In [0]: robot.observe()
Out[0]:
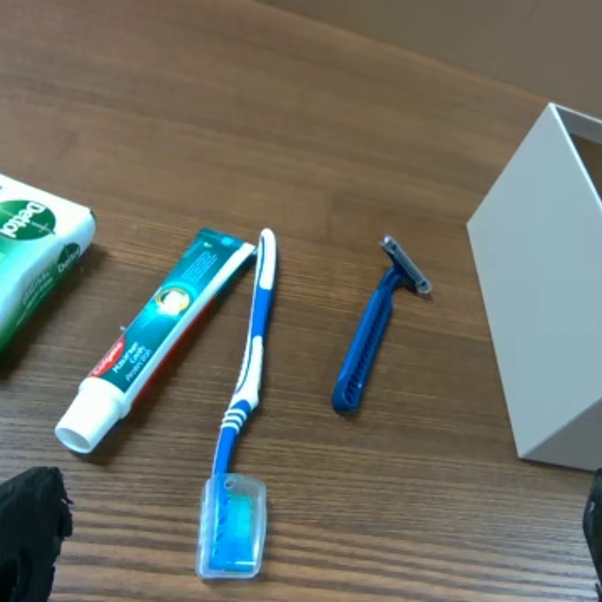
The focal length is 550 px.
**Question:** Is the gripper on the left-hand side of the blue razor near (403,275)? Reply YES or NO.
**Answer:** YES

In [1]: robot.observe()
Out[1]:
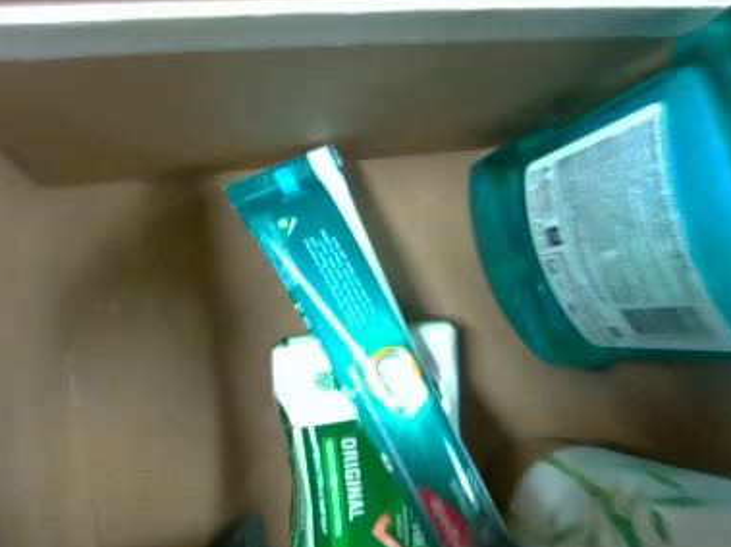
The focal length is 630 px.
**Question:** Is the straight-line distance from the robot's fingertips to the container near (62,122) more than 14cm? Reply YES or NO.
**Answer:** NO

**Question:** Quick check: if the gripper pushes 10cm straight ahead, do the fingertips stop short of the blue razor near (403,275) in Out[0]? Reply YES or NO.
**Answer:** YES

